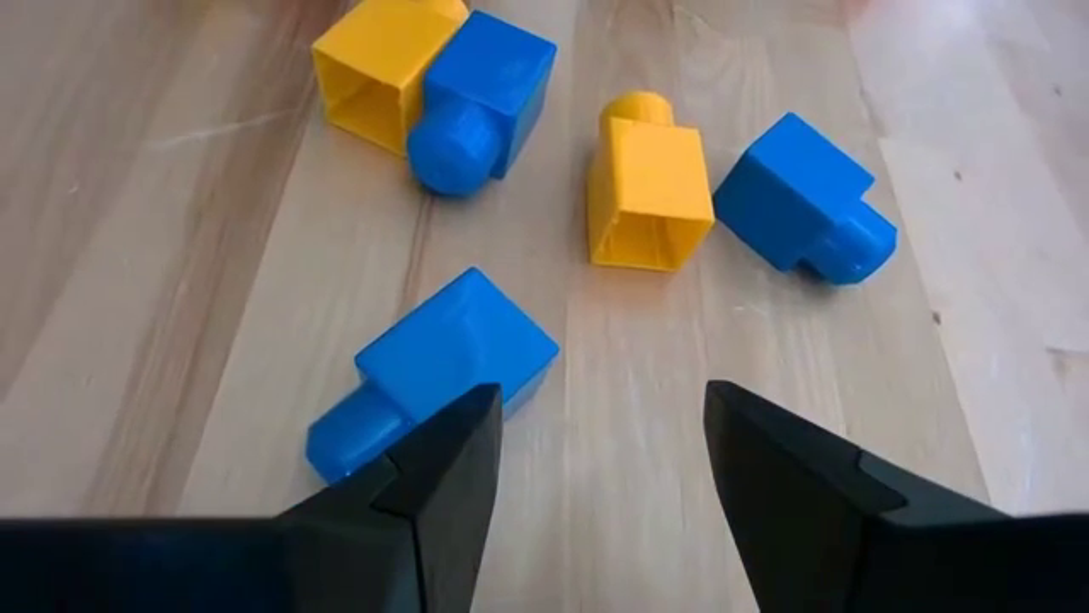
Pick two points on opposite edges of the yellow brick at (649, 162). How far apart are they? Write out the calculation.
Real span ~ 5.9 cm
Opposite edges: (649, 92), (649, 269)
Span in pixels = 269 - 92 = 177 px
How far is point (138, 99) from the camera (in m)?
0.181
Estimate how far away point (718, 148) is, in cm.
22.4
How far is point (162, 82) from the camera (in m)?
0.185
